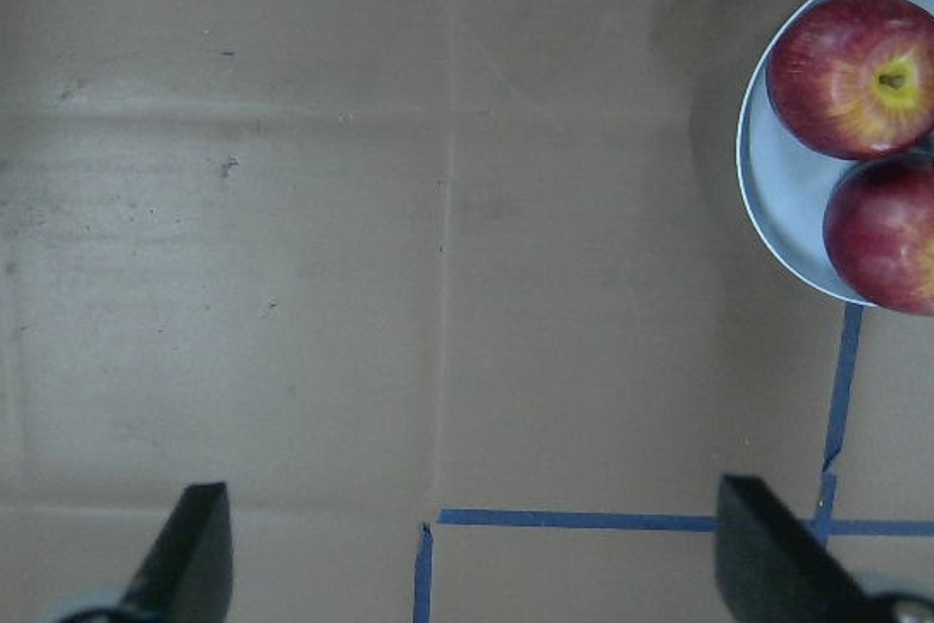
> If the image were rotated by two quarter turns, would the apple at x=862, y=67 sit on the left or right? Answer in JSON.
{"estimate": "left"}
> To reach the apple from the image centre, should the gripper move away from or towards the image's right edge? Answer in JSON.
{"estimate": "towards"}
